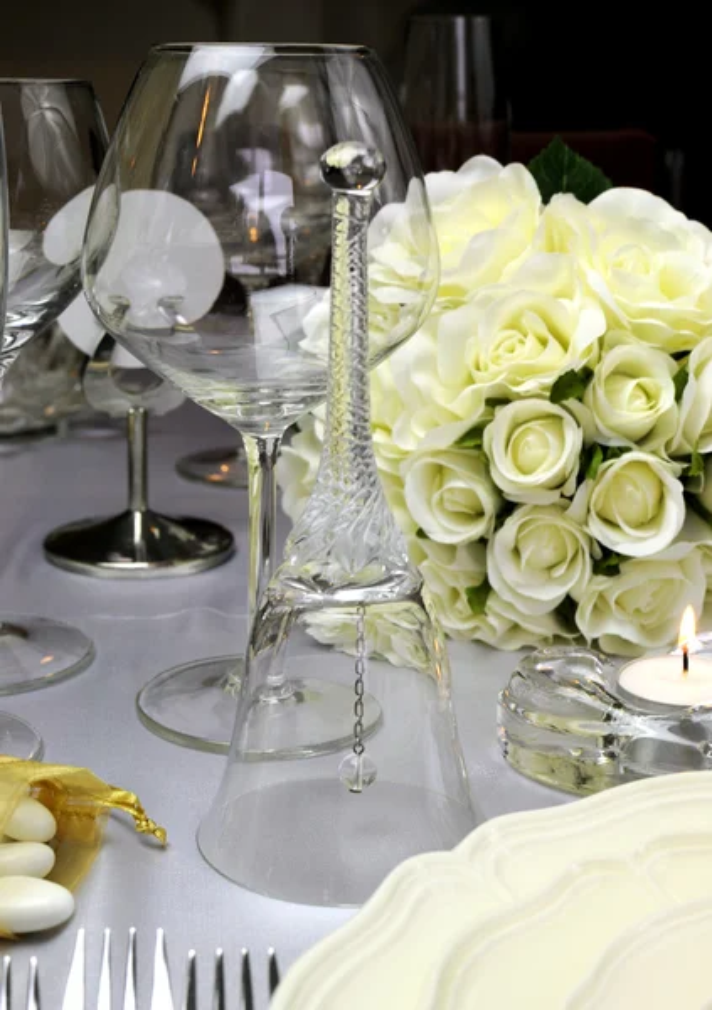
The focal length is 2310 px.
> Given the small chain and the wine glass base near (216,707), return the one closer to the camera.
the small chain
> What's the wine glass stem near (261,514)'s width? Use cm.
roughly 0.8 cm
> How long is the small chain, measured along its longest visible side? Use cm.
roughly 3.9 cm
> Need to know how long the wine glass base near (216,707) is before moving on. Use cm.
roughly 7.5 cm
> How much distance separates the camera from the wine glass stem near (261,514)? Use cm.
roughly 72.1 cm
